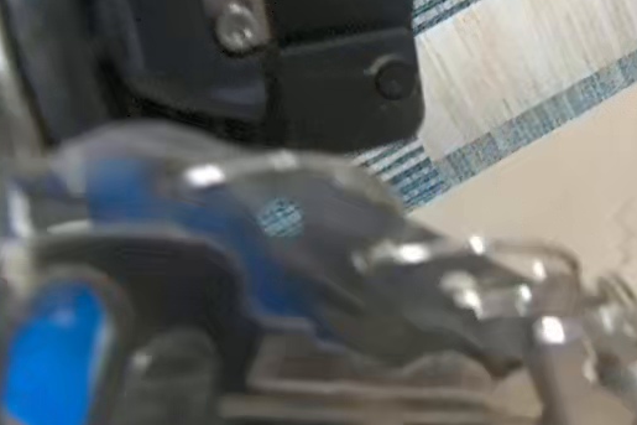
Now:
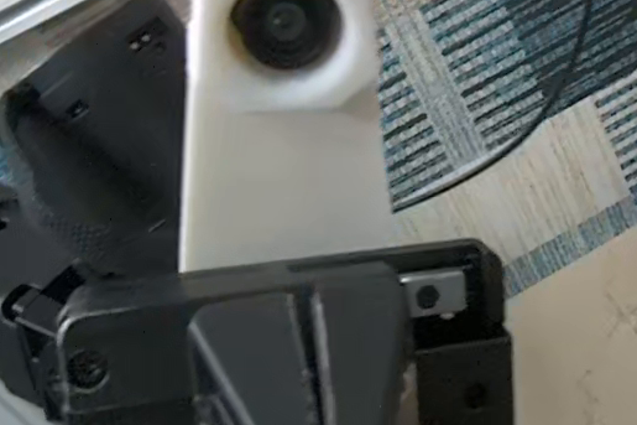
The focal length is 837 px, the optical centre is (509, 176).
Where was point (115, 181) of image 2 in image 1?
moved
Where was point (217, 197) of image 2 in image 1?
moved
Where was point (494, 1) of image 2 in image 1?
out of view
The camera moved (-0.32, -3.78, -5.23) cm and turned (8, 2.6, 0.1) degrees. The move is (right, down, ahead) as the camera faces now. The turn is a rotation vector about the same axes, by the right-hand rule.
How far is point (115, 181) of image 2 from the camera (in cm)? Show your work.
Match in image 1: it moved, so can't triangulate
Depth ≈ 24.8 cm
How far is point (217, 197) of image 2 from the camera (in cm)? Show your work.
Match in image 1: it moved, so can't triangulate
Depth ≈ 18.9 cm
